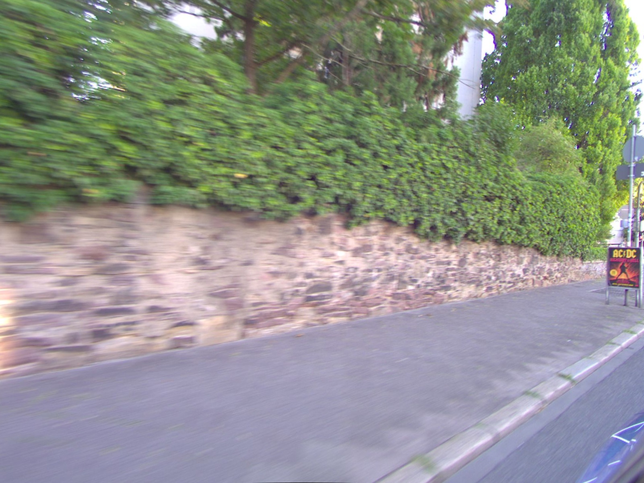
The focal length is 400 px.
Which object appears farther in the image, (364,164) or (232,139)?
(364,164)

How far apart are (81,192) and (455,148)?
6342 mm

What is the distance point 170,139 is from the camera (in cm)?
407

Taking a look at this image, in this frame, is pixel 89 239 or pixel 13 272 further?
pixel 89 239

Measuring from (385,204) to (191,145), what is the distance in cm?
320

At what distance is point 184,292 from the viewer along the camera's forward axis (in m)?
4.47

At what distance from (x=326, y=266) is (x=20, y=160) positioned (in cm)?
386

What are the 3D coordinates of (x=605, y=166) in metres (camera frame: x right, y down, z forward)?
(17.28, -4.39, 25.15)

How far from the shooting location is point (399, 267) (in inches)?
280

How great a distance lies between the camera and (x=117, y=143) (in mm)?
3658

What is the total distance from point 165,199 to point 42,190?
1081mm

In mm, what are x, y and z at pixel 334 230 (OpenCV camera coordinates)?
(184, -153, 6026)

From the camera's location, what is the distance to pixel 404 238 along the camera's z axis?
720 cm

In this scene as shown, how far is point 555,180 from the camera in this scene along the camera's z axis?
1088 cm

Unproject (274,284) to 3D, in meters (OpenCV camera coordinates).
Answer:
(-0.63, 0.55, 5.29)

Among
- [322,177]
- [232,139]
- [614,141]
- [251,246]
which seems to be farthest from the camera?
[614,141]

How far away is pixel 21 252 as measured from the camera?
341 centimetres

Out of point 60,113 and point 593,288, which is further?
point 593,288

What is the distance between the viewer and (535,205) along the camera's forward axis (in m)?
10.0

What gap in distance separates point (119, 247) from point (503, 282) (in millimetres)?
8671

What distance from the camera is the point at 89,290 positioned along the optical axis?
3782 mm

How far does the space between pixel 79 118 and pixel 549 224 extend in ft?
35.5

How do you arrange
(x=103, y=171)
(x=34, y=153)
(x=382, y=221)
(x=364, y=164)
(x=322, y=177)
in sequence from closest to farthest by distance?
(x=34, y=153)
(x=103, y=171)
(x=322, y=177)
(x=364, y=164)
(x=382, y=221)
